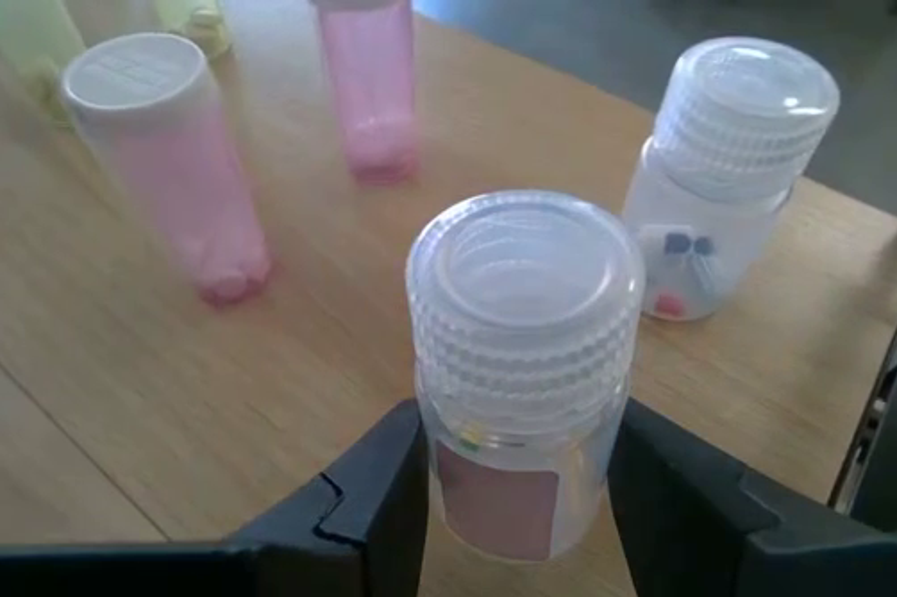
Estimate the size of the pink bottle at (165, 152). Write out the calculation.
True size ≈ 6.5 cm
Edge pixels: (117, 38), (229, 303)
Apparent size = sqrt((229 - 117)^2 + (303 - 38)^2) = 288 px
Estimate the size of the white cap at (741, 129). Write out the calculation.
True size ≈ 3.5 cm
Edge pixels: (718, 199), (771, 41)
Apparent size = sqrt((771 - 718)^2 + (199 - 41)^2) = 167 px
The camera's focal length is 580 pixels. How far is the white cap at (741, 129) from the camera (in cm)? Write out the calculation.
Distance = focal length * true size / apparent size = 580 * 3.5 / 167 = 12.2 cm
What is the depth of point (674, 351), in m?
0.151
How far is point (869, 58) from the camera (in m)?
1.912
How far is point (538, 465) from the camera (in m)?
0.084
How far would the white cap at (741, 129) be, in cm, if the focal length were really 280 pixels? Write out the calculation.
Distance = focal length * true size / apparent size = 280 * 3.5 / 167 = 5.9 cm
